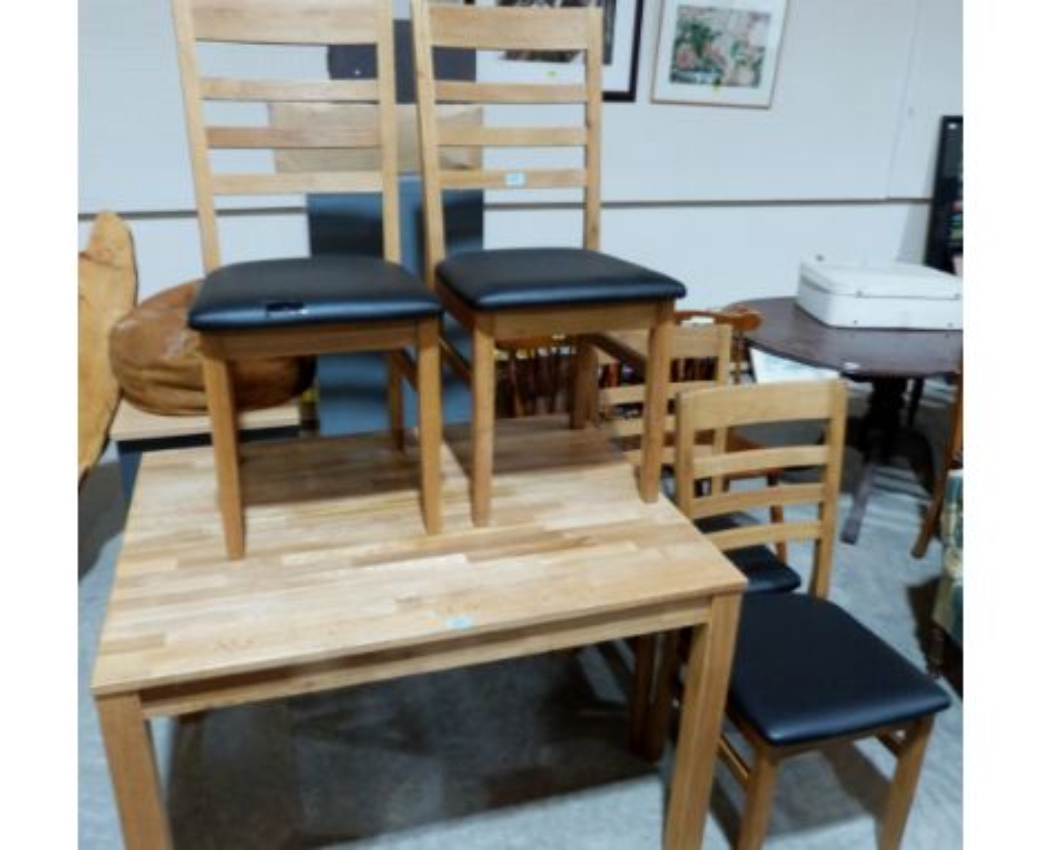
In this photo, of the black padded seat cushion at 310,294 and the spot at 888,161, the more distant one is the spot at 888,161.
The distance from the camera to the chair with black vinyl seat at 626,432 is 2.50 m.
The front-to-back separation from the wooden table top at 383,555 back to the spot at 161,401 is 0.70 m.
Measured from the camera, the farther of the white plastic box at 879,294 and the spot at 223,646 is the white plastic box at 879,294.
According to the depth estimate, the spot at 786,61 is 3.72 m from the camera.
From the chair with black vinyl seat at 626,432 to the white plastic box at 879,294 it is 0.99 m.
